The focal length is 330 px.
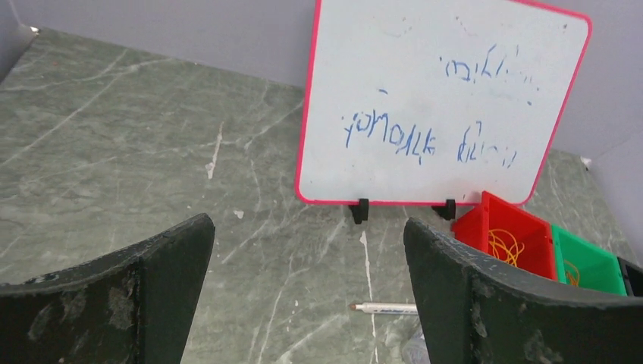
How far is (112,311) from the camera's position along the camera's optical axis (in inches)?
3.09

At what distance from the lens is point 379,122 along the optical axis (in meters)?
0.43

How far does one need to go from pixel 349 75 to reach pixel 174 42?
311 millimetres

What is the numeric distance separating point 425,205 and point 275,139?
266mm

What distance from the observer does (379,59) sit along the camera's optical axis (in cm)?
40.4

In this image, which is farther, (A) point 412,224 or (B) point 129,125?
(B) point 129,125

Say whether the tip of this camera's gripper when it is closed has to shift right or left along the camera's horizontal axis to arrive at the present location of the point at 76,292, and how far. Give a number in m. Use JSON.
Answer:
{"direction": "left", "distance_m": 0.044}

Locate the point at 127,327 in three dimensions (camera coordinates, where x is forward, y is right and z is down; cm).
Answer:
(8.5, -5.0, 3.8)

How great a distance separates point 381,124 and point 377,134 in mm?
14

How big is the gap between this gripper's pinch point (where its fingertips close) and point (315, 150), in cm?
28.1

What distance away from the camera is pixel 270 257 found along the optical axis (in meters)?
0.41

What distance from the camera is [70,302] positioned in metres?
0.07

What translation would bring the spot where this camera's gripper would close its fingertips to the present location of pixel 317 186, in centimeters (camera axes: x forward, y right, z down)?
(29.2, 0.2, -1.4)

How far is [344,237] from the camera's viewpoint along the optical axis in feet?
1.52

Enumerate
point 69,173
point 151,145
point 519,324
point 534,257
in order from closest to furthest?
point 519,324
point 69,173
point 151,145
point 534,257

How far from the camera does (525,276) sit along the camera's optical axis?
0.272 feet

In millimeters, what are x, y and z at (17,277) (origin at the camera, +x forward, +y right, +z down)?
(323, -303, 93)

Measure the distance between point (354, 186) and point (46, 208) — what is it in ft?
1.20

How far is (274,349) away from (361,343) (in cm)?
10.5

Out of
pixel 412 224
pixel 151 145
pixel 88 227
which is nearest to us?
pixel 412 224

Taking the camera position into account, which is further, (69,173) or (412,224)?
(69,173)

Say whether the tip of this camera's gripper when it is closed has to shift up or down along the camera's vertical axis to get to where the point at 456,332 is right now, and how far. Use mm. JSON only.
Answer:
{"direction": "down", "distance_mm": 25}

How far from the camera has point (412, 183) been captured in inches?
18.97

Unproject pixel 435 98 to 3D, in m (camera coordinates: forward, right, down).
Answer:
(0.445, 0.157, -0.116)

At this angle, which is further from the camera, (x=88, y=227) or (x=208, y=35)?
(x=208, y=35)

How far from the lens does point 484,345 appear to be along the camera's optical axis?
7.7 centimetres

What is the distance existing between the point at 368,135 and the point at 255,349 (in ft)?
0.95
